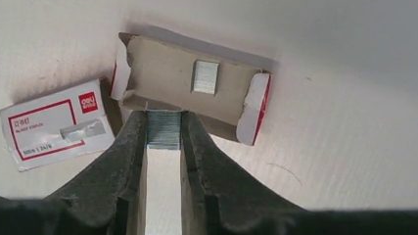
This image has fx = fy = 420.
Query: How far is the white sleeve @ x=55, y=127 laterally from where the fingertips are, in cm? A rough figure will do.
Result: Left 6cm
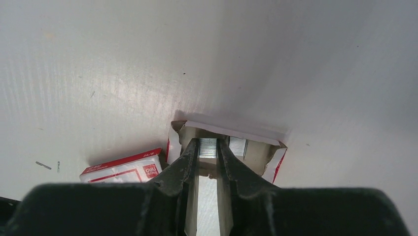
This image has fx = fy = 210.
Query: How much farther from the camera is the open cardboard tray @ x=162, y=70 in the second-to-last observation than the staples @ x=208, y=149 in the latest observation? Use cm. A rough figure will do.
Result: 7cm
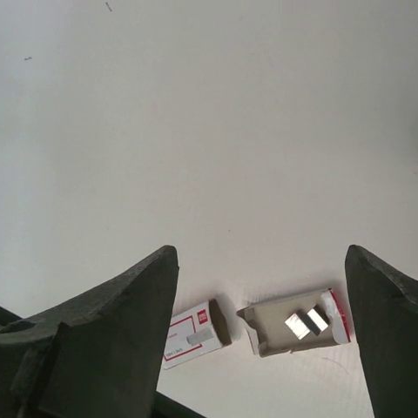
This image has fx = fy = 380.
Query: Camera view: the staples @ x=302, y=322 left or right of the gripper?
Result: Right
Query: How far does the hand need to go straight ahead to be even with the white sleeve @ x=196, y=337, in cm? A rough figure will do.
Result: 3cm
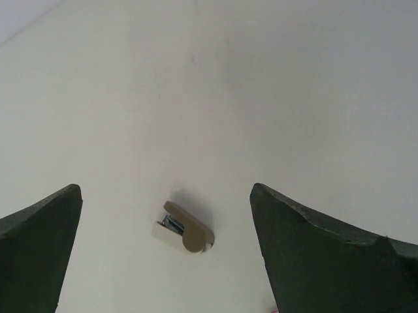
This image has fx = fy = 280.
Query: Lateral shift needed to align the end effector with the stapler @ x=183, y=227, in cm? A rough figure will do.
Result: Right 2cm
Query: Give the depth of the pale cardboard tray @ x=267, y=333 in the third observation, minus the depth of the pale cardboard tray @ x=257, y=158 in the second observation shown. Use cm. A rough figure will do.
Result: 13cm
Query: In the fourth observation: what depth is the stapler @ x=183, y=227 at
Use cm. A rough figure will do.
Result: 29cm
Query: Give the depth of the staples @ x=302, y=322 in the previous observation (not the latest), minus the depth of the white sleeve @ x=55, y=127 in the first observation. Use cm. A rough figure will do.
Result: 4cm
